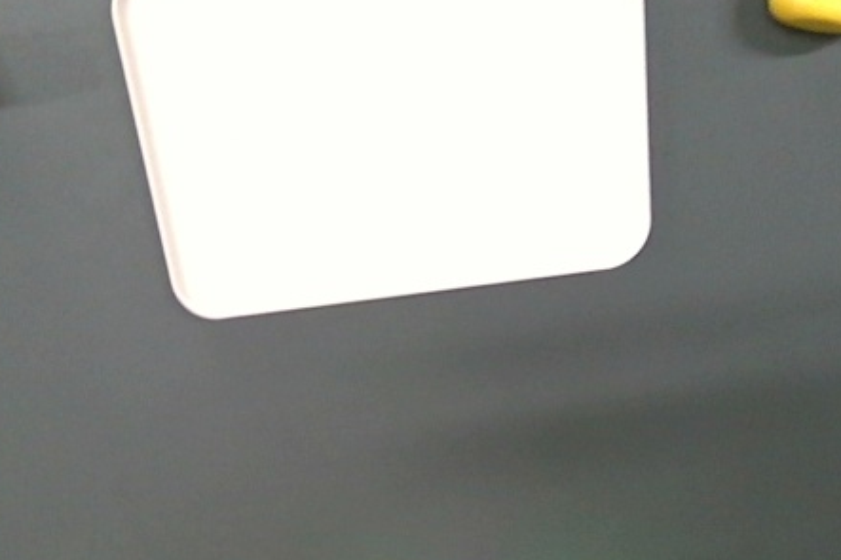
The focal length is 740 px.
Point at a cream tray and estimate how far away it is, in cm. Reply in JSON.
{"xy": [386, 101], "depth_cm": 55.3}
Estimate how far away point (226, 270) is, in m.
0.59
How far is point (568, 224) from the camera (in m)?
0.57
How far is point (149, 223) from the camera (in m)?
0.58
